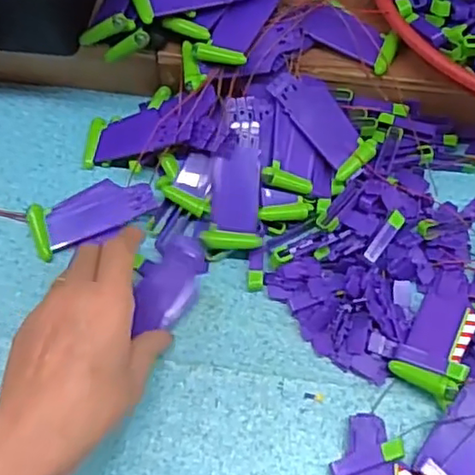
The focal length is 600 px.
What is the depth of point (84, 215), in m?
0.436
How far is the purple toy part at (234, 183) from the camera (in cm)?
42.9
